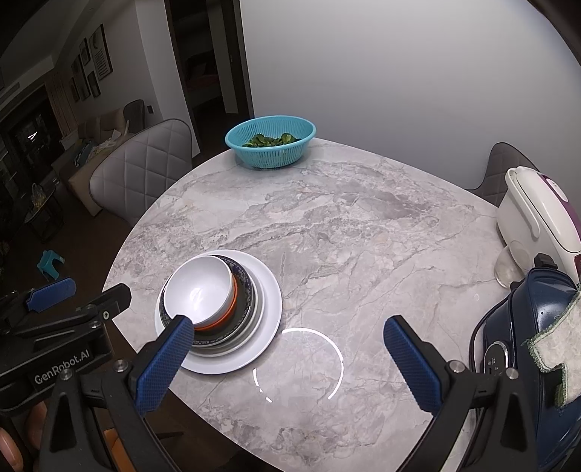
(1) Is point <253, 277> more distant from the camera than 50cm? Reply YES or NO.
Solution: NO.
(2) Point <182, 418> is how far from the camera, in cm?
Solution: Roughly 77.9cm.
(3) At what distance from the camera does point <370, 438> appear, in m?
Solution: It's roughly 0.210m from the lens.
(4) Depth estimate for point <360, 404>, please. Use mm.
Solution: About 248mm.
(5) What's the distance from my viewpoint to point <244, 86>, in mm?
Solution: That's 2386mm.
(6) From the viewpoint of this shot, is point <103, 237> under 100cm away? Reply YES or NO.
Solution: NO.
